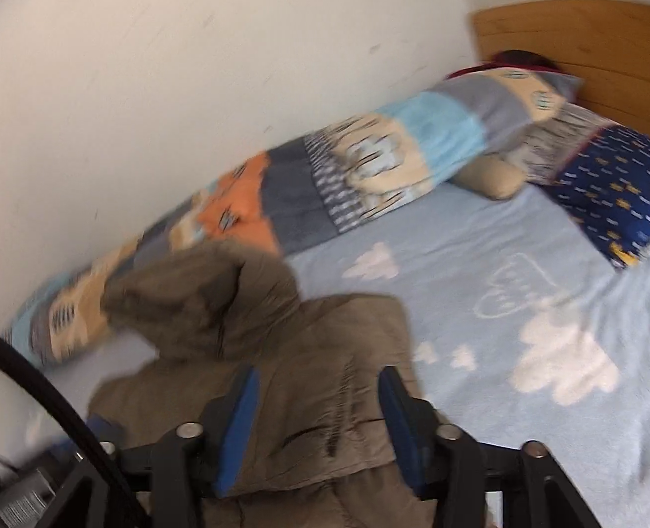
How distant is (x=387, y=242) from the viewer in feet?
1.659

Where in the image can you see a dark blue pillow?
(629, 194)

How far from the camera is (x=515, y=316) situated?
0.296 m

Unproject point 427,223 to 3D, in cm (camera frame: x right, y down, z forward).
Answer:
(17.6, -7.2, 50.7)

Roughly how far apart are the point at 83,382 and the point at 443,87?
1021 mm

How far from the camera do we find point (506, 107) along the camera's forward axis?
0.428 m

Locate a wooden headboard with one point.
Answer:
[595,35]

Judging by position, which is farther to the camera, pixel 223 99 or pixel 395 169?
pixel 223 99

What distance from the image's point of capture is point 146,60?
692mm

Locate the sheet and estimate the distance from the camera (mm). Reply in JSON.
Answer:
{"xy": [570, 348], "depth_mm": 233}

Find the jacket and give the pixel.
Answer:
[322, 348]

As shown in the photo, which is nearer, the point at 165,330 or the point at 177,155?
the point at 165,330

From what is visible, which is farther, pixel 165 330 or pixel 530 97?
pixel 530 97

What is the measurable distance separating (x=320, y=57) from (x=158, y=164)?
0.633 meters

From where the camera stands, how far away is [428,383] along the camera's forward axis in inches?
10.97

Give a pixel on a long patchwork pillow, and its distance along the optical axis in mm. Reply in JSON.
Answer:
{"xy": [322, 184], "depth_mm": 543}

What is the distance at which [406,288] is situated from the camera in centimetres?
40.5

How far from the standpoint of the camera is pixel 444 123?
46.4 cm

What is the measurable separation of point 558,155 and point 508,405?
1.571 feet

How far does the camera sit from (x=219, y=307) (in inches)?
13.66

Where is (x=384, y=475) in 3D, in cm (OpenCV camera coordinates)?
(4.5, 15.1, 17.9)

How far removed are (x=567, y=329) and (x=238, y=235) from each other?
0.554 metres
